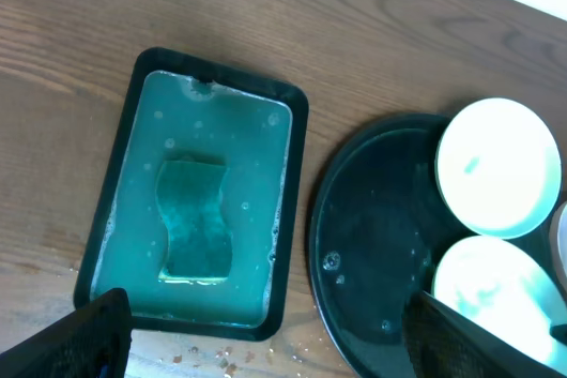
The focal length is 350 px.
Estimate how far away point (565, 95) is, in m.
0.59
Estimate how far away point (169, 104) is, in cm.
38.2
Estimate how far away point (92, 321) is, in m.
0.08
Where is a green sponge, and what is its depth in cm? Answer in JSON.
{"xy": [190, 180], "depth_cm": 35.6}
